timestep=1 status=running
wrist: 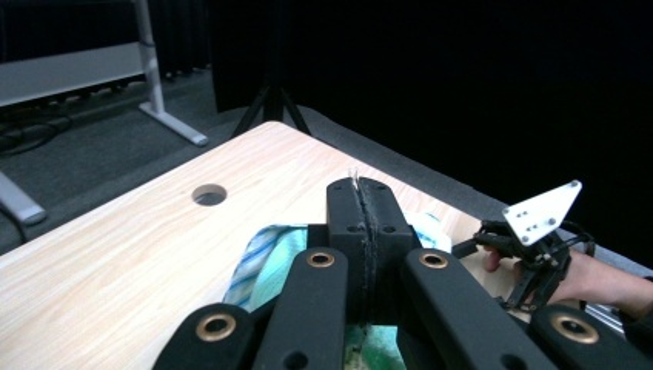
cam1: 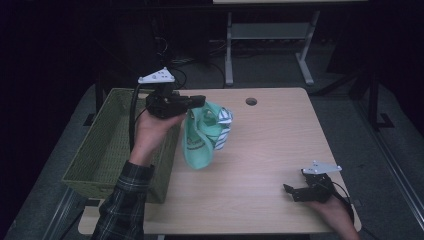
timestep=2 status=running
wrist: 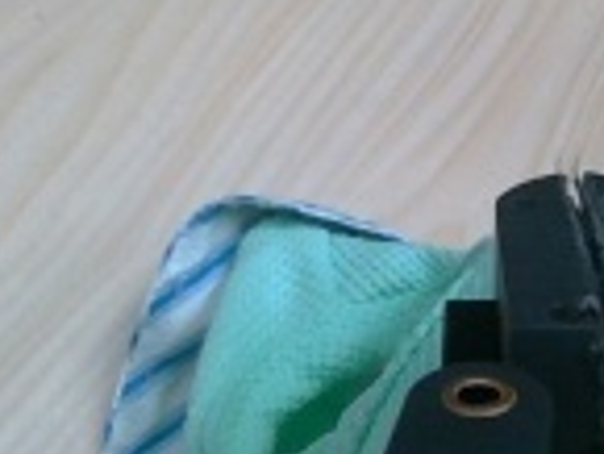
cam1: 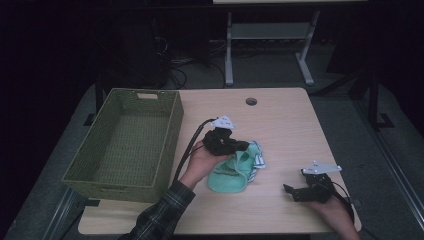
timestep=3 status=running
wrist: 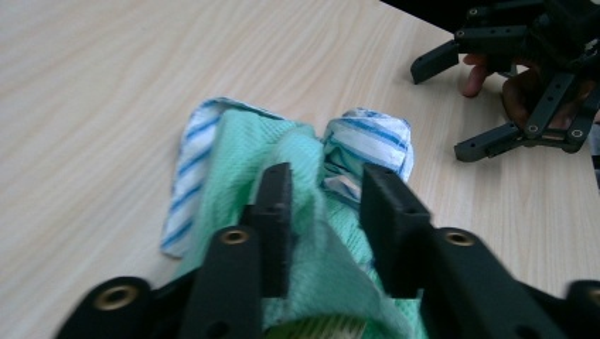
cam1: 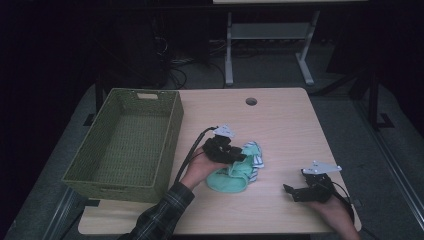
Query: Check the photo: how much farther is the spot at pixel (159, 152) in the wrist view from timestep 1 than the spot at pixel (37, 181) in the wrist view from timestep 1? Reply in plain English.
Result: That's about 0.26 metres.
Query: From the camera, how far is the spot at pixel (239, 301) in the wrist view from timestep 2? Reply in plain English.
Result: I'd say 0.24 metres.
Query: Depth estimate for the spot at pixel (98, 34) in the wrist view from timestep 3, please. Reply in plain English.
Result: 0.23 metres, roughly.
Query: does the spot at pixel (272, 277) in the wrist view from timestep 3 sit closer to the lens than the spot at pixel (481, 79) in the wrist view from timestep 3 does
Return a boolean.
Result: true
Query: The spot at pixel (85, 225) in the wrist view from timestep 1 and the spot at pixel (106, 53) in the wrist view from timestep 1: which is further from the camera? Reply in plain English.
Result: The farther one is the spot at pixel (106, 53) in the wrist view from timestep 1.
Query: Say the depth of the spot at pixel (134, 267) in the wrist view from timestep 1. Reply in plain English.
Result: Looks like 0.39 metres.
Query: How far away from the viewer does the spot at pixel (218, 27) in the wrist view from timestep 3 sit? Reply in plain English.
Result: Maybe 0.26 metres.
